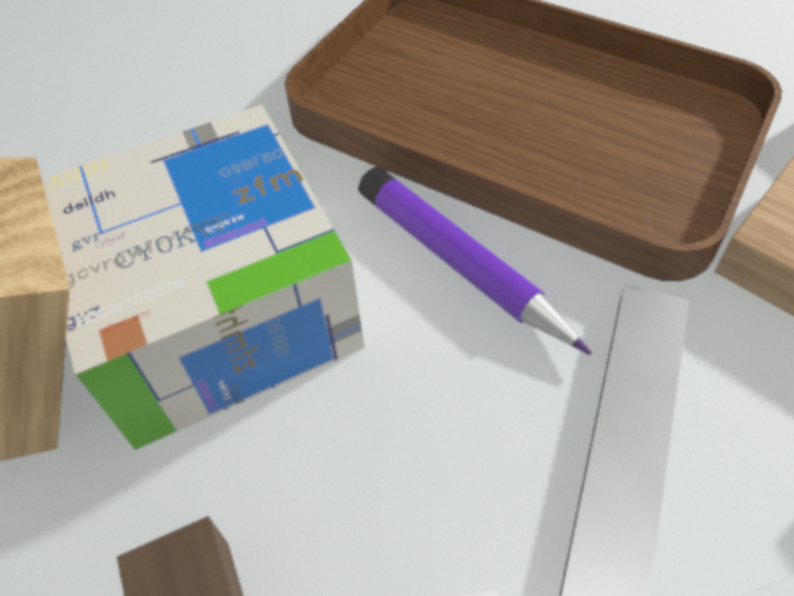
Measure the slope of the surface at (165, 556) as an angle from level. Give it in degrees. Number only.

0

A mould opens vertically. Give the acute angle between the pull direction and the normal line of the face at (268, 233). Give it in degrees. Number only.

0

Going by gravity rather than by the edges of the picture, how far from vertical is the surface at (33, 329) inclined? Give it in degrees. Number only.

0

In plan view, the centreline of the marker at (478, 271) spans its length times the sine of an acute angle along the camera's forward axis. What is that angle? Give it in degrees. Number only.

47

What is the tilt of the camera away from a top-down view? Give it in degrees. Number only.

34

